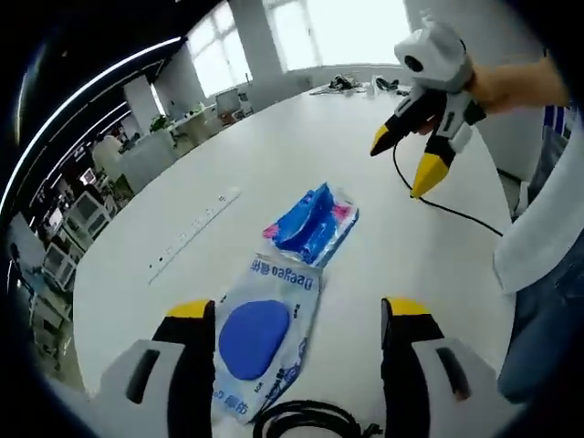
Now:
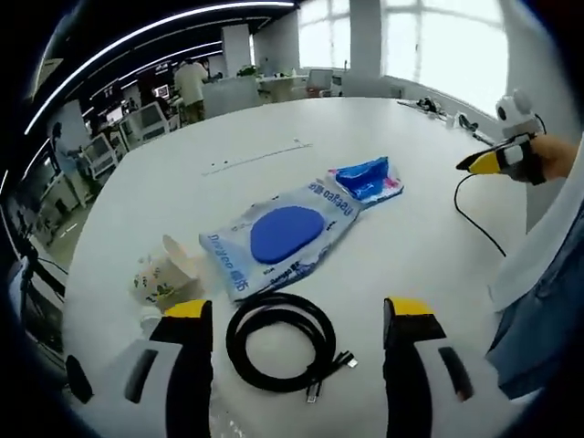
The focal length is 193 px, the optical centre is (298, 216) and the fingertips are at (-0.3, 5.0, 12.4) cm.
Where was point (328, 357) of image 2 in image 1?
[356, 435]
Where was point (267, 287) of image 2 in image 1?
[266, 403]
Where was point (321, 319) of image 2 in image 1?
[333, 408]
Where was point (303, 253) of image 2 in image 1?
[282, 354]
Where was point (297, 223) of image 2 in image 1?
[259, 321]
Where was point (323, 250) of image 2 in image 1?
[301, 347]
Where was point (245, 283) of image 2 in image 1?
[244, 405]
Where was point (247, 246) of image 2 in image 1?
[225, 369]
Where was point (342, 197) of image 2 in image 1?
[294, 270]
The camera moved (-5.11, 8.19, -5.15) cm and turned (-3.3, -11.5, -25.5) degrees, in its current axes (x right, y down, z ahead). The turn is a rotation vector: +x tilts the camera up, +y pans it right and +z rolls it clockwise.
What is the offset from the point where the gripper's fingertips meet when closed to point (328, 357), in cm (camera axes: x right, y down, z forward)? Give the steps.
Match in image 1: (356, 435)
Lens distortion: too large to triangulate
Depth: about 14.3 cm
Right of the camera: about 2.8 cm
Down from the camera: about 13.2 cm
From the fingertips = (right, down, depth) - fingertips = (2.8, 13.2, 14.3) - (-0.3, 5.0, 12.4) = (3.1, 8.2, 1.9) cm
Between the fingers? no
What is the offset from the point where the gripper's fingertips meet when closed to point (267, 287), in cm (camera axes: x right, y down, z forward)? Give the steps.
Match in image 1: (266, 403)
Lens distortion: too large to triangulate
Depth: about 20.1 cm
Right of the camera: about -3.4 cm
Down from the camera: about 7.9 cm
From the fingertips = (right, down, depth) - fingertips = (-3.4, 7.9, 20.1) - (-0.3, 5.0, 12.4) = (-3.1, 2.9, 7.7) cm
Between the fingers? no
